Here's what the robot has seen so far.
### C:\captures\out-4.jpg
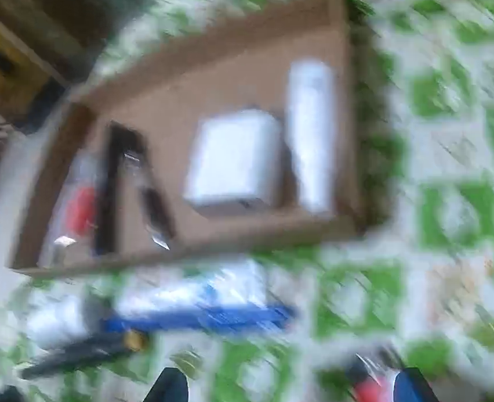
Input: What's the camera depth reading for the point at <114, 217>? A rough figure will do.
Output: The distance from the camera to the point at <114, 217> is 258 mm.
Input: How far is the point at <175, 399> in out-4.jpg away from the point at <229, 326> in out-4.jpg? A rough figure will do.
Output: The distance from the point at <175, 399> in out-4.jpg to the point at <229, 326> in out-4.jpg is 78 mm.
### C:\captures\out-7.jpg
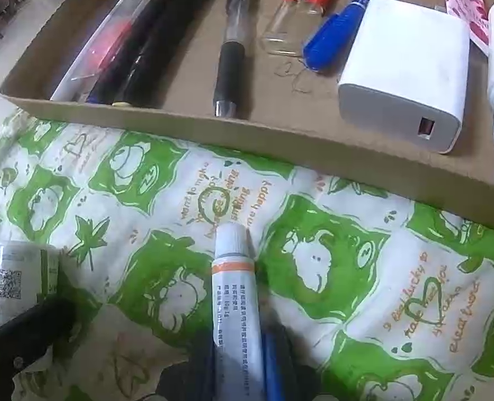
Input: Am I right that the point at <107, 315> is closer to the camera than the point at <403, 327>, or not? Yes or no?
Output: no
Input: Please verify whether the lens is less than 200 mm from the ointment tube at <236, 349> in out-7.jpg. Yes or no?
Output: yes
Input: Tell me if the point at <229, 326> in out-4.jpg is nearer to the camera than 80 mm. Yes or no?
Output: no
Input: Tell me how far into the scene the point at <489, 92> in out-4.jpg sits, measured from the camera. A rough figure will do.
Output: Looking through the camera, the point at <489, 92> in out-4.jpg is about 149 mm away.
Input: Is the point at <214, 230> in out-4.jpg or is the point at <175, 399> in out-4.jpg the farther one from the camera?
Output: Between the point at <214, 230> in out-4.jpg and the point at <175, 399> in out-4.jpg, the object deeper in the scene is the point at <214, 230> in out-4.jpg.
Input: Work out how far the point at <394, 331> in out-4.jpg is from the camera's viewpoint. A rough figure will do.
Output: The camera is separated from the point at <394, 331> in out-4.jpg by 132 mm.
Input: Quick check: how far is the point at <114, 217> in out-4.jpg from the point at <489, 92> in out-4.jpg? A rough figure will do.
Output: The 3D distance between the point at <114, 217> in out-4.jpg and the point at <489, 92> in out-4.jpg comes to 257 mm.
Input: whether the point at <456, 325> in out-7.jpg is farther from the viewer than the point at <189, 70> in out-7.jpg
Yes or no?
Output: no
